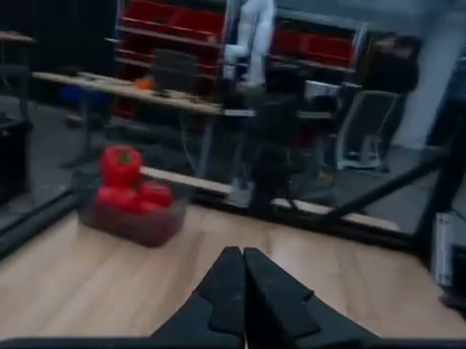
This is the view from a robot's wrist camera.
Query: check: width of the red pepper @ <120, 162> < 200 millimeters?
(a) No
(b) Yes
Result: b
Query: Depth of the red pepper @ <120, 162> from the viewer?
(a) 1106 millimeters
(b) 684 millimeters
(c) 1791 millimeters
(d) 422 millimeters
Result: b
